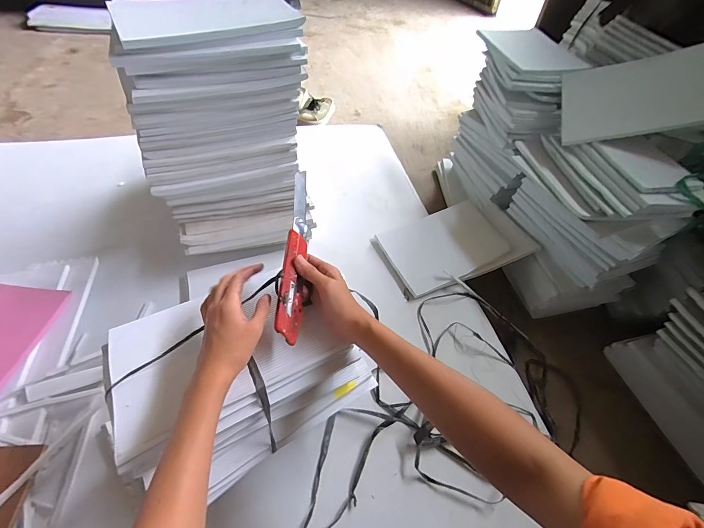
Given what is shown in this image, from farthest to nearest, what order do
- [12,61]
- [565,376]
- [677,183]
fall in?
1. [12,61]
2. [565,376]
3. [677,183]

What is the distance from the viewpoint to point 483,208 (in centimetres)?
96.2

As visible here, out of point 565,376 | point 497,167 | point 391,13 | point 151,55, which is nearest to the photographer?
point 151,55

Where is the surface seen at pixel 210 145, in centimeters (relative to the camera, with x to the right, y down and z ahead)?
(-25.4, -21.4, 61.8)

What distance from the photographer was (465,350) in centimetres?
69.1

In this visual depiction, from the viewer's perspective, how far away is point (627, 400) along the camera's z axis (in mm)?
731

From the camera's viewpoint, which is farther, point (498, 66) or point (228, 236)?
point (498, 66)

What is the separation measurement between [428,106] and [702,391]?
1.328 metres

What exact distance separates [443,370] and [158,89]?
1.852 ft

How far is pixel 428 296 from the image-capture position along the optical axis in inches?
29.94

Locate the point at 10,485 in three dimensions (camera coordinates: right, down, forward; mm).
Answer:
(-459, 299, 462)

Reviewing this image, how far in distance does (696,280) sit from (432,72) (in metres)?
1.501

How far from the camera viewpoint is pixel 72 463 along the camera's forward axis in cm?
52.9

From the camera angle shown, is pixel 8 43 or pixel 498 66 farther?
pixel 8 43

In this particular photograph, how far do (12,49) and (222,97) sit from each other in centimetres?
187.4

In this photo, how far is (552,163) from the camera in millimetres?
748

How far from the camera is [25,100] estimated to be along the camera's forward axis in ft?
4.350

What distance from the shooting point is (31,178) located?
3.247ft

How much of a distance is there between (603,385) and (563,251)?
30.1 centimetres

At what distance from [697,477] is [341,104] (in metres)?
1.519

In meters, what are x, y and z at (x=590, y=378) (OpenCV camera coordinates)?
(0.521, 0.249, 0.750)

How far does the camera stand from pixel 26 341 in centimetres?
59.3

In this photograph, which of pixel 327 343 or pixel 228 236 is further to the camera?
pixel 228 236
